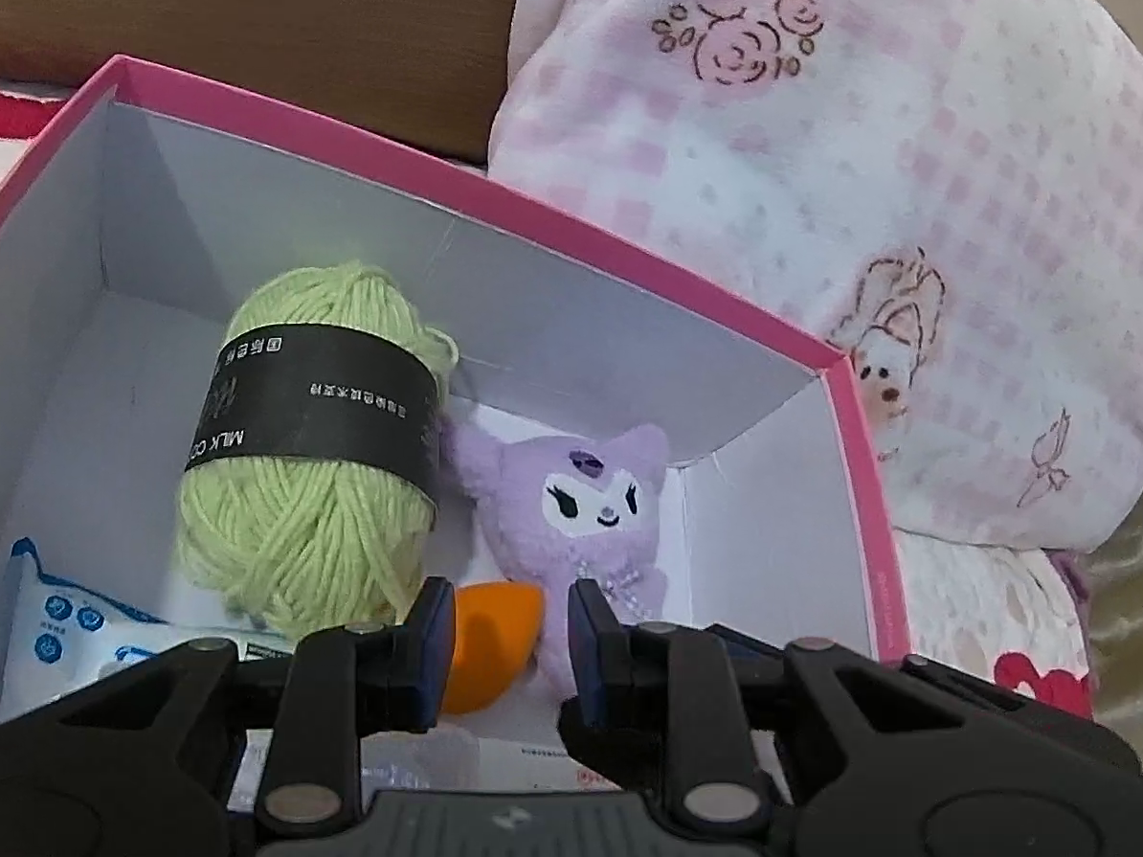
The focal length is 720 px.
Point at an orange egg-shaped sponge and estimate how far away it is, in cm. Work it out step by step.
Position in the image: (496, 614)
Edge pixels: (486, 706), (501, 581)
Size in pixels = sqrt((501 - 486)^2 + (706 - 581)^2) = 126 px
Physical size ≈ 4.1 cm
Depth = focal length * physical size / size in pixels = 720 * 4.1 / 126 = 23.4 cm
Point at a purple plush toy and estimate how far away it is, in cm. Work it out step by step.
Position in the image: (565, 509)
Edge pixels: (555, 689), (557, 436)
Size in pixels = sqrt((557 - 555)^2 + (689 - 436)^2) = 253 px
Physical size ≈ 9.5 cm
Depth = focal length * physical size / size in pixels = 720 * 9.5 / 253 = 27.0 cm
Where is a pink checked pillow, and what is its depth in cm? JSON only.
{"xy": [820, 74], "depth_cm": 25.7}
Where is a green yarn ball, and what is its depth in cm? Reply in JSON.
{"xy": [304, 545], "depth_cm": 18.4}
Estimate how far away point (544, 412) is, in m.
0.31
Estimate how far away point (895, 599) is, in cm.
21.2
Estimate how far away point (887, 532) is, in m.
0.22
